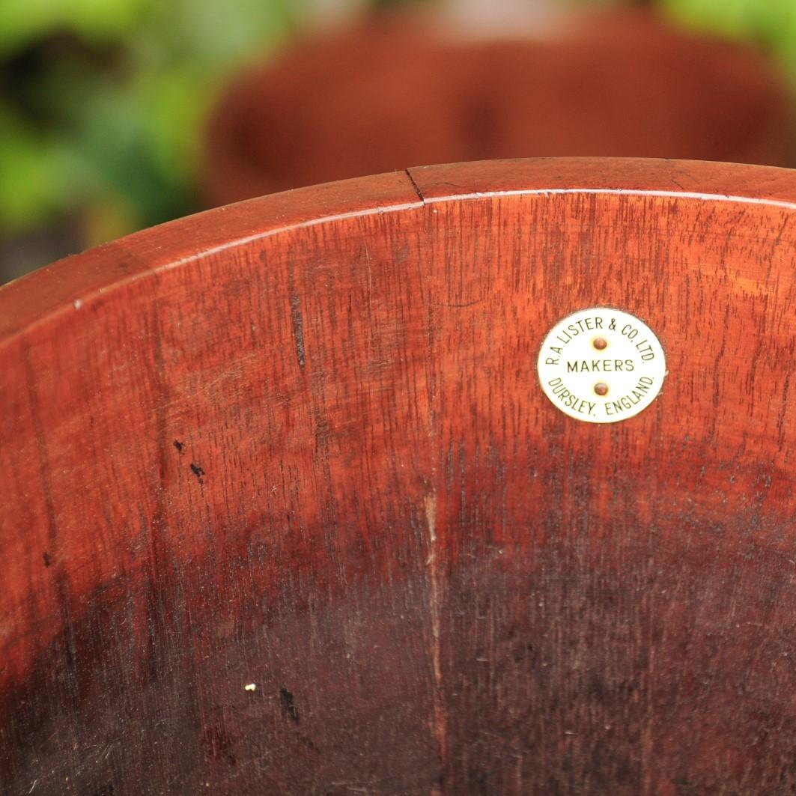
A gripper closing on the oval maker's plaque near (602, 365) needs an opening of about 3.2 centimeters.
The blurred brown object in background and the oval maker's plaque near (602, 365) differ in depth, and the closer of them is the oval maker's plaque.
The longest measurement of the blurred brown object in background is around 33.7 centimeters.
